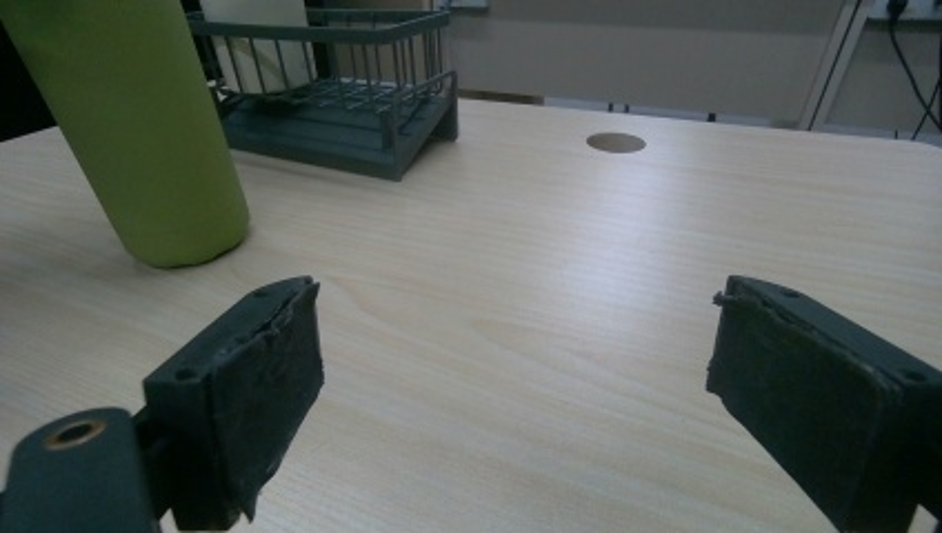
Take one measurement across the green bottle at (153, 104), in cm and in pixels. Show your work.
Real size ≈ 7.2 cm
Endpoints: (71, 149), (202, 78)
Size in the image = √((202 - 71)² + (149 - 78)²) = 149 px
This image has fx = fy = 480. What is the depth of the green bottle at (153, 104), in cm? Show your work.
Distance = focal length · real size / size in the image = 480 · 7.2 / 149 = 23.2 cm
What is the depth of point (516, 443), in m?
0.18
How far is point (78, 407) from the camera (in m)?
0.20
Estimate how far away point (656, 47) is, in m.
1.46
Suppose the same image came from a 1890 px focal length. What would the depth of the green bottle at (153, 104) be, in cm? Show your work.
Distance = focal length · real size / size in the image = 1890 · 7.2 / 149 = 91.3 cm
